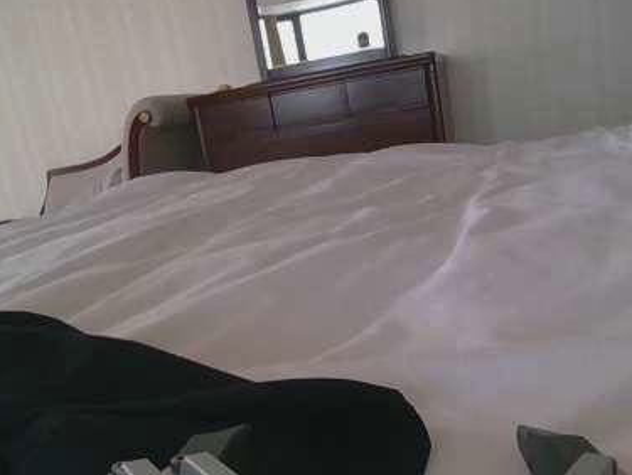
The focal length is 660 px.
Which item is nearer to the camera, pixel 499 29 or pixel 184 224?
pixel 184 224

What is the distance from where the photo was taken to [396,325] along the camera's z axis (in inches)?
15.05

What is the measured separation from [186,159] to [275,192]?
2387 mm

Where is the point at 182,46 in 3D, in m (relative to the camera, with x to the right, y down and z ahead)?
(-0.691, -0.995, 3.590)

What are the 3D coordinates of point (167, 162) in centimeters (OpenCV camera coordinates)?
(-68.7, -34.4, 316.6)

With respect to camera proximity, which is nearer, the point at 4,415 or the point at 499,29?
the point at 4,415

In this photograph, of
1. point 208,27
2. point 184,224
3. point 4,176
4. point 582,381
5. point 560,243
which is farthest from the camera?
point 4,176

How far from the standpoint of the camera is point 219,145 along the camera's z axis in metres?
3.161

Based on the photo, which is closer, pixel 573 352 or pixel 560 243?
pixel 573 352

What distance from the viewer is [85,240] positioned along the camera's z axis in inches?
32.33

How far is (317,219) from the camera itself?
715 mm

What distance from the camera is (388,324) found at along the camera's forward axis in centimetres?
39.0

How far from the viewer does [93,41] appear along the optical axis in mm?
3722

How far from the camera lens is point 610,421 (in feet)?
0.703

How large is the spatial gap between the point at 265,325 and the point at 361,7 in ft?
10.159

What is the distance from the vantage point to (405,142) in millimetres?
2914

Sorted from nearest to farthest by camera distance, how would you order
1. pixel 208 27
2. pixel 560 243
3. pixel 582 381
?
1. pixel 582 381
2. pixel 560 243
3. pixel 208 27

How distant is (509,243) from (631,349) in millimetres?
233

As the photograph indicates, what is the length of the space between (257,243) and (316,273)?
0.147 meters

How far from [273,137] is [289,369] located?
110.23 inches

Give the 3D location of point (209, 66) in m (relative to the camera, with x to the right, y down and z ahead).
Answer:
(-0.549, -0.889, 3.574)

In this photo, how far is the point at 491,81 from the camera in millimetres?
3214

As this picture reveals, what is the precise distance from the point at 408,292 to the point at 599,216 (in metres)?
0.173
